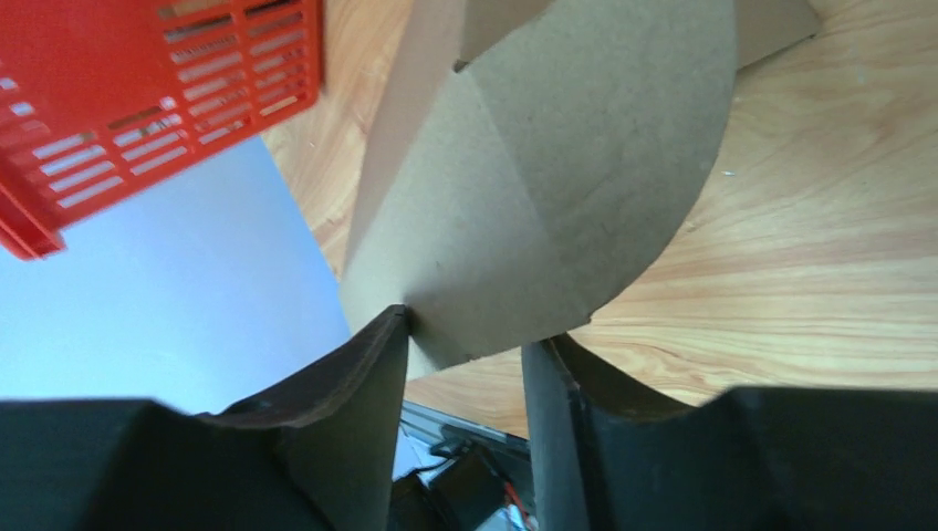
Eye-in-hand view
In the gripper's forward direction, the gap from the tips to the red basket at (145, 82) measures 18.6 cm.
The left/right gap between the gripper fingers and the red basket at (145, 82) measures 19.0 cm left.
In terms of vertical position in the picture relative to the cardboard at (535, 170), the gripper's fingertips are further down.
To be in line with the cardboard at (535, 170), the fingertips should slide 1.8 cm right.
